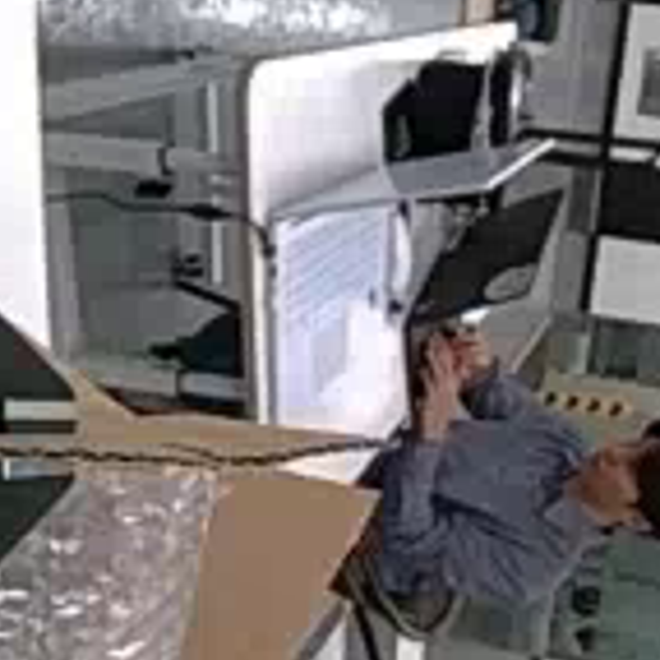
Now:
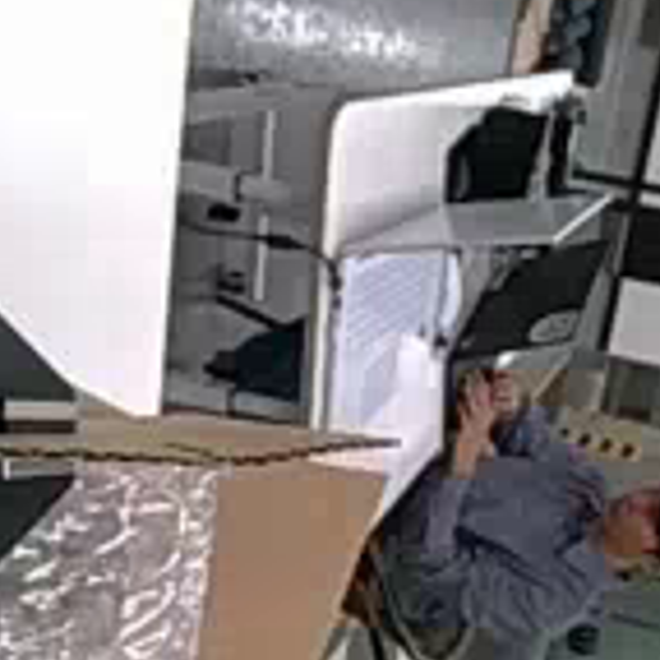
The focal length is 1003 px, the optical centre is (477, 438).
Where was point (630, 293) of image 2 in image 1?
[607, 251]
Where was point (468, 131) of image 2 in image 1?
[404, 87]
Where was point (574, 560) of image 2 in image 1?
[555, 520]
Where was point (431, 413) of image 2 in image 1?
[393, 380]
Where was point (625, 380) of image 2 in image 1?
[609, 340]
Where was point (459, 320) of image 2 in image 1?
[413, 283]
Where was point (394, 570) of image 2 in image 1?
[373, 543]
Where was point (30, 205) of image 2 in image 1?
out of view
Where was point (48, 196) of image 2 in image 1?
out of view
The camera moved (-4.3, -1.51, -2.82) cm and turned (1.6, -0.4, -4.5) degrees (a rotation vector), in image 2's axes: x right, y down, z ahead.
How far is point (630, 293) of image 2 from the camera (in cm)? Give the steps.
Match in image 1: (607, 251)
Lens distortion: small
With the camera's turn undone = (607, 251) rotated by (-1.6, 0.4, 4.5) degrees = (627, 291)
Shift in x = 627 − 630 = -3 px, too small to triangulate
Depth by eye ≈ 973.8 cm
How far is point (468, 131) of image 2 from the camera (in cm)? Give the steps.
Match in image 1: (404, 87)
Lens distortion: small
With the camera's turn undone = (404, 87) rotated by (-1.6, 0.4, 4.5) degrees = (438, 114)
Shift in x = 438 − 468 = -30 px
Pixels from centre = 438 − 477 = -39 px
Depth = (focal length × move right − pixels from centre × move ahead) ÷ shift = (1003 × (-4.3) − (-39) × (-2.82)) ÷ (-30) = (-4312.9 − 109.98) ÷ (-30) = -4422.88 ÷ (-30) = 147.4 cm
